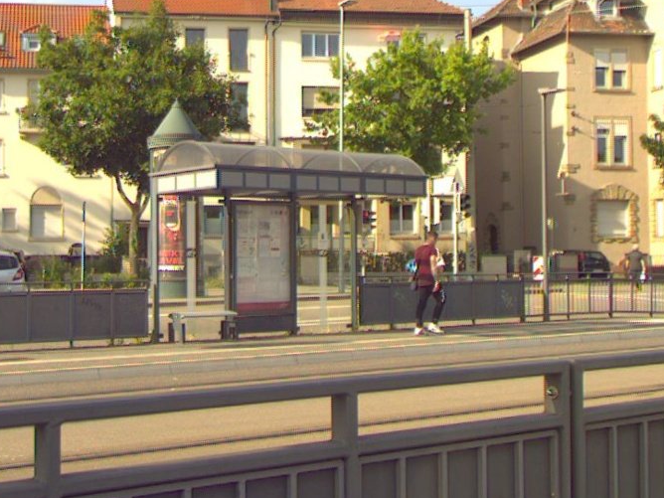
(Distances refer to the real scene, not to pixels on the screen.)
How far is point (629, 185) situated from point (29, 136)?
104ft

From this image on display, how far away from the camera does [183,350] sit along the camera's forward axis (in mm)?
12429

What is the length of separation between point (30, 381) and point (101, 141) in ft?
94.2

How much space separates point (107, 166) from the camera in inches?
1507

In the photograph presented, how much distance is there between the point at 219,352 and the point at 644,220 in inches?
1823

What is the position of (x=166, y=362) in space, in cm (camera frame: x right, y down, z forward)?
(-208, 136, 1211)

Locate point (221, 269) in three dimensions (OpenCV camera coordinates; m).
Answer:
(-1.85, 0.34, 16.18)

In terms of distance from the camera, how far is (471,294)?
20131 mm

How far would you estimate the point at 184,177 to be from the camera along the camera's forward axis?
14.5 meters

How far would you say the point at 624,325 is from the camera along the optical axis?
59.9ft

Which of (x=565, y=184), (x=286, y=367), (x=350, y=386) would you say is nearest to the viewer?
(x=350, y=386)

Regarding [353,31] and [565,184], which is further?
[565,184]

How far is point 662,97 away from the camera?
155 feet

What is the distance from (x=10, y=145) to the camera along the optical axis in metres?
46.1

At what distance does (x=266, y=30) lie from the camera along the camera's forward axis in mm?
49656

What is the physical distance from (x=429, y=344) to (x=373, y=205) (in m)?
34.4

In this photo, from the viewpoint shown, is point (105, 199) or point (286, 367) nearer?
point (286, 367)

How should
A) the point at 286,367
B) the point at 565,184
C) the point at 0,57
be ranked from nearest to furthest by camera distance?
the point at 286,367, the point at 0,57, the point at 565,184

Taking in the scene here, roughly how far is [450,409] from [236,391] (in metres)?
2.27

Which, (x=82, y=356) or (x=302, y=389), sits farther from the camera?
(x=82, y=356)

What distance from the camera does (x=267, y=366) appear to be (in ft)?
41.0

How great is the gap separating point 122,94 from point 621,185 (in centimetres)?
3047

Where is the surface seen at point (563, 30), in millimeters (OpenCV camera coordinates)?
(11836, -11069, 54350)
